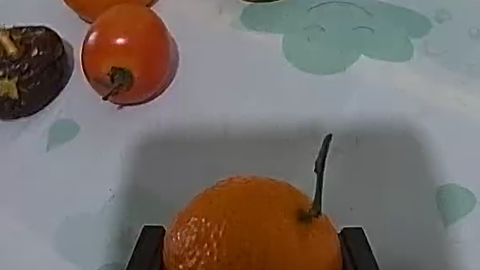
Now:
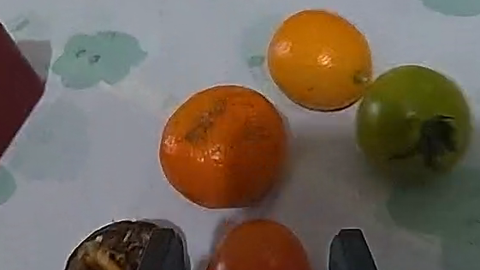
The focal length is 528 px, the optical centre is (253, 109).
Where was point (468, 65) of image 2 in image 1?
out of view
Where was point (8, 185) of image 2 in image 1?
out of view
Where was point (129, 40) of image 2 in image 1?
out of view
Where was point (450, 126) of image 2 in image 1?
out of view
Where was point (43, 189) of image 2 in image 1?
out of view
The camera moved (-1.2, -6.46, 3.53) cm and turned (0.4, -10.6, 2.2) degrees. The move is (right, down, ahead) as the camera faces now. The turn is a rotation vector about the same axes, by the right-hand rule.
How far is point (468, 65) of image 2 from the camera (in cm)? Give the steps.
Same point in image 1: out of view, so can't triangulate
Depth by eye: about 18.9 cm
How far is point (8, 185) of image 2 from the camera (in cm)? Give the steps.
Same point in image 1: out of view, so can't triangulate
Depth by eye: about 22.3 cm
